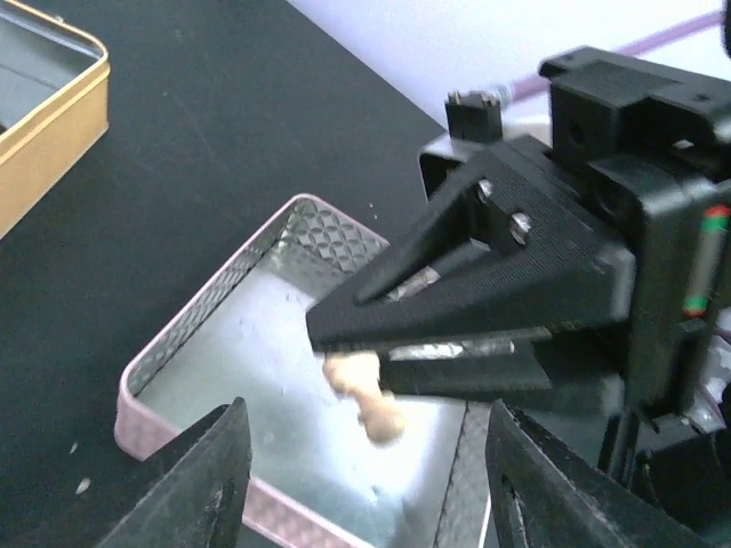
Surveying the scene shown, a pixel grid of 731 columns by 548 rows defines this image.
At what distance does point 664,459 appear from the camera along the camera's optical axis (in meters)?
0.309

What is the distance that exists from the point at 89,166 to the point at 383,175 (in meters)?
0.244

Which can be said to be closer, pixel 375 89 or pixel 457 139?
pixel 457 139

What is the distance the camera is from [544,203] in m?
0.109

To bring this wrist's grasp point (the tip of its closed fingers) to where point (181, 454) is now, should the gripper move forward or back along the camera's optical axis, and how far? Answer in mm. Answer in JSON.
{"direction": "back", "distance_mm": 27}

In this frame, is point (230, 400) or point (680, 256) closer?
point (680, 256)

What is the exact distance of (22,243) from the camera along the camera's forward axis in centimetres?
24.2

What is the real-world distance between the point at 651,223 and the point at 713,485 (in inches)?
11.13

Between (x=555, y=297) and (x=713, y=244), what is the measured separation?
3.3 centimetres

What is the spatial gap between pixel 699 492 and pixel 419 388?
0.886 ft

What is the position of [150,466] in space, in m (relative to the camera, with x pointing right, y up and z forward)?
(-0.032, -0.028, 0.065)

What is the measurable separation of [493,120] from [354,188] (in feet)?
0.791

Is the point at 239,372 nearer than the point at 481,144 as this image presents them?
No

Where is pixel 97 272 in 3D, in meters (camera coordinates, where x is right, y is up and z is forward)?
(-0.152, 0.003, 0.250)

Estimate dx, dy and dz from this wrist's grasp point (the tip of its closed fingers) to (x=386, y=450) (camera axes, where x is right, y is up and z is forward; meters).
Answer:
(0.010, -0.066, 0.159)

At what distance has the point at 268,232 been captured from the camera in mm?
278

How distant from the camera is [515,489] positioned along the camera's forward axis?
78 mm

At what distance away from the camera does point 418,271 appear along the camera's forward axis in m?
0.135

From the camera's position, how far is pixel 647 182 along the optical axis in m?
0.087

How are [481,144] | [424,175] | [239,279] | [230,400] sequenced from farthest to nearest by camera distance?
[239,279]
[230,400]
[424,175]
[481,144]

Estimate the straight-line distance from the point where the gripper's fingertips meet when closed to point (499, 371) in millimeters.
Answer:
44

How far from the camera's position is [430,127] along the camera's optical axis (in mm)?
544

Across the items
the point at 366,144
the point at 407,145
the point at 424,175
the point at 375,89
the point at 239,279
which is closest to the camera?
the point at 424,175

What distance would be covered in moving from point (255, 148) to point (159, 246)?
138 mm

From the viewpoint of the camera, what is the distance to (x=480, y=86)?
56.0 cm

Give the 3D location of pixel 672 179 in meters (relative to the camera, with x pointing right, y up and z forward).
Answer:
(0.059, 0.019, 0.086)

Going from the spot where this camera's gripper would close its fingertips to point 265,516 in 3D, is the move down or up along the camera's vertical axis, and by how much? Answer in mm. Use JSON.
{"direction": "down", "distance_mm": 69}
